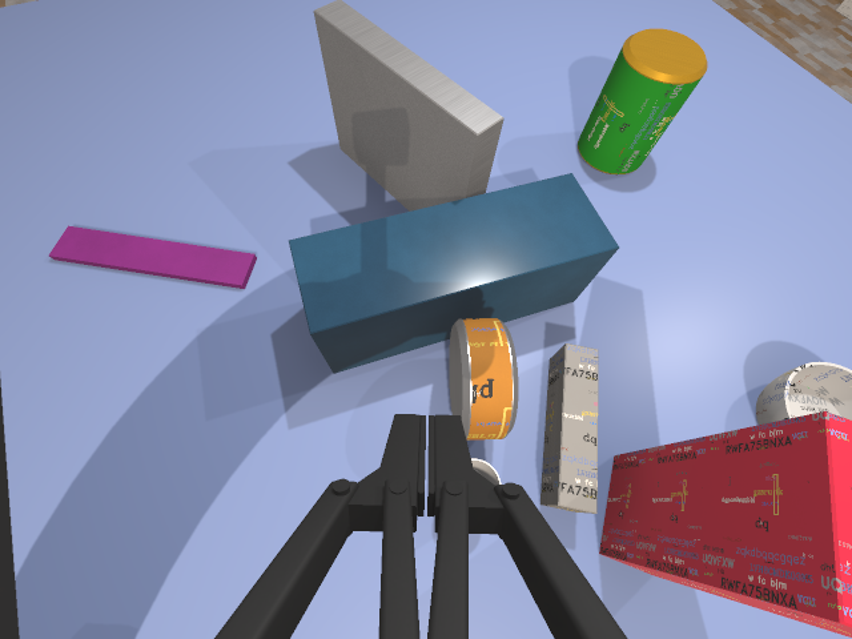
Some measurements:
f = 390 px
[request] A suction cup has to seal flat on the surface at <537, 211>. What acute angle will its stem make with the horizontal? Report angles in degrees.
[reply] about 90 degrees
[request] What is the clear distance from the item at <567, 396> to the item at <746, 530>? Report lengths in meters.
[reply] about 0.022m
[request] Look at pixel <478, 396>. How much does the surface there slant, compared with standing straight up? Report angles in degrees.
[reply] about 59 degrees
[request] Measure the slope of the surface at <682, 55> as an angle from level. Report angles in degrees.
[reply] about 0 degrees
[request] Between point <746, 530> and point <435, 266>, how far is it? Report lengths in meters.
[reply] about 0.206m
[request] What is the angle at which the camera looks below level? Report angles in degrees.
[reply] about 65 degrees
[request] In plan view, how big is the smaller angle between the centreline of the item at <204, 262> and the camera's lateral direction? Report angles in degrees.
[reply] about 9 degrees
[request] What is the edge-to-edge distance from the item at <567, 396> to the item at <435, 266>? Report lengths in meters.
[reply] about 0.043m
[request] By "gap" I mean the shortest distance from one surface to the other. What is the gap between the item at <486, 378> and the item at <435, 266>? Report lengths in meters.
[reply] about 0.004m
